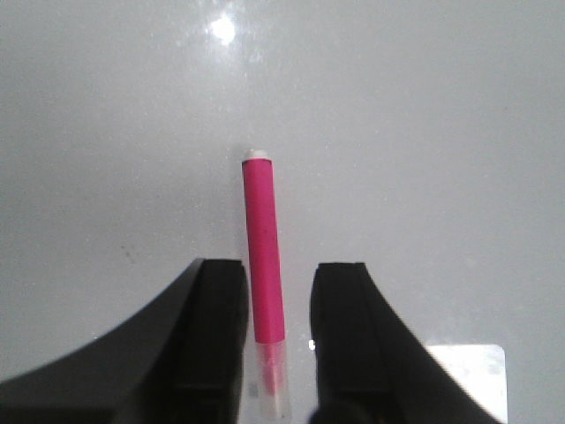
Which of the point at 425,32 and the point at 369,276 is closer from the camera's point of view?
the point at 369,276

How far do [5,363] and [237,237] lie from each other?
0.427 feet

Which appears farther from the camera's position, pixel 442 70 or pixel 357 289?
pixel 442 70

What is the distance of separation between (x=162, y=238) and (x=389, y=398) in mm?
178

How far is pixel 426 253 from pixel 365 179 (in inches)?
1.99

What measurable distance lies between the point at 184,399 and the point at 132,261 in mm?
165

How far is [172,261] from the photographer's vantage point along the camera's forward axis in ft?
0.745

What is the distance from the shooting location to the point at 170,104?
0.237 metres

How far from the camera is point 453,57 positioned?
246 mm

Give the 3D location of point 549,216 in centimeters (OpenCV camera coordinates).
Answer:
(14.4, 1.3, 23.7)

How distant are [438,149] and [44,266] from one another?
217mm

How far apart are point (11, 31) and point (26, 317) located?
0.154 meters

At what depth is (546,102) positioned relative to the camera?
0.803 feet

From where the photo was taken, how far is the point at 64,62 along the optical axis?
23.8 cm

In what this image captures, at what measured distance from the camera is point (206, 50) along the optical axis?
0.242m

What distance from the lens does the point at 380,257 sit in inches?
9.10

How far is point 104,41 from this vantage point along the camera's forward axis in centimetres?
24.0

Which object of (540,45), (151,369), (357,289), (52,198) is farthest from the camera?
(540,45)

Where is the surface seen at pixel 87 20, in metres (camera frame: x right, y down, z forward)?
(-0.108, -0.095, 0.242)

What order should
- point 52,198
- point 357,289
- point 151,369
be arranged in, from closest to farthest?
point 151,369, point 357,289, point 52,198

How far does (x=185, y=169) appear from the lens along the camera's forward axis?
0.765 ft

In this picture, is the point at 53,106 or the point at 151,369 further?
the point at 53,106

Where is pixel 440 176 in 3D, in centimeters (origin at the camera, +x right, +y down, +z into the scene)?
(8.6, -0.9, 23.7)
